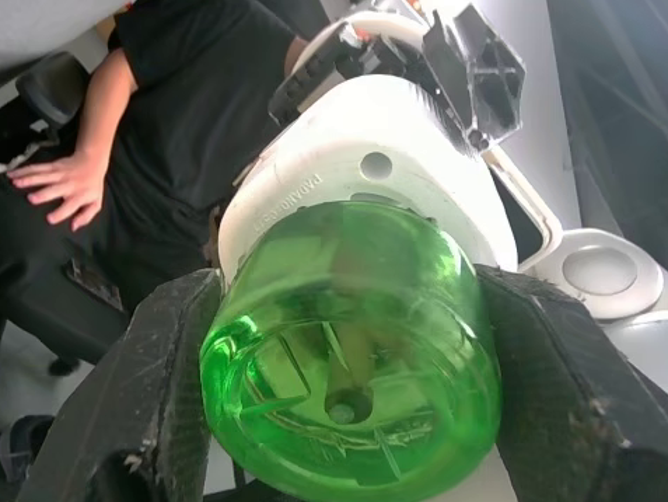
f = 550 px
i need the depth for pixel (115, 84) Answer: 0.903 metres
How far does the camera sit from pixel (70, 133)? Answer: 0.885 metres
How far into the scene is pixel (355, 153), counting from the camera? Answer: 0.106 metres
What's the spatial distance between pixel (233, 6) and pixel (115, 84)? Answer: 0.251 metres
